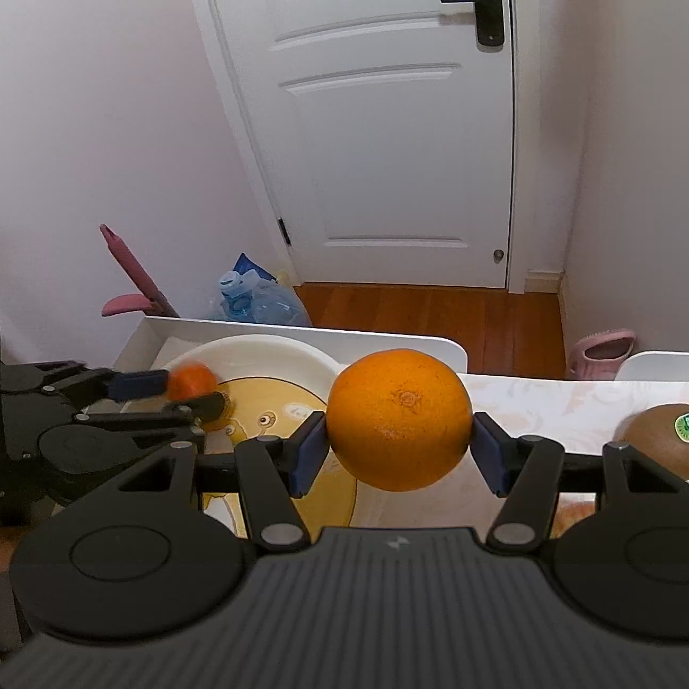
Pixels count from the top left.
If your gaze crosses the photo side to side and lands on the kiwi later than the large orange at pixel (398, 407), which edge is it heading toward, right or left?
A. right
B. left
=> A
To centre the kiwi, which direction would be productive to pan, left or right?
A. right
B. left
=> A
To stretch a string straight from the camera to one object, which needs the shorter string, the large orange at pixel (398, 407) or the kiwi?
A. the large orange
B. the kiwi
=> A
If this scene were split into depth-ordered layers for compositing, would the layer for the large orange at pixel (398, 407) sit above the layer for the kiwi?
A. yes
B. no
=> A
